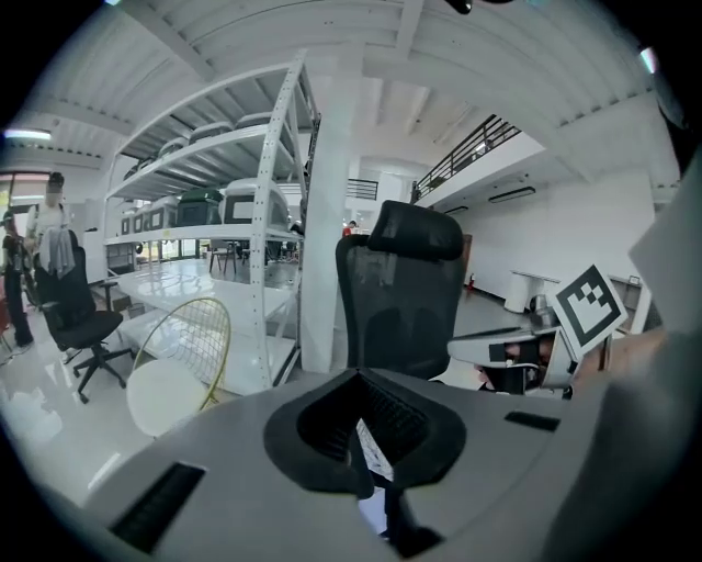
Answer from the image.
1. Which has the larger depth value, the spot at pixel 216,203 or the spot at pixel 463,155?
the spot at pixel 463,155
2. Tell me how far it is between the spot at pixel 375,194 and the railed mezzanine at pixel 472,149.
approx. 12.1 feet
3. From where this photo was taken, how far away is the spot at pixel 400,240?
approx. 1.6 feet
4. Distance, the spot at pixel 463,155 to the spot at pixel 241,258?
approx. 20.0 feet
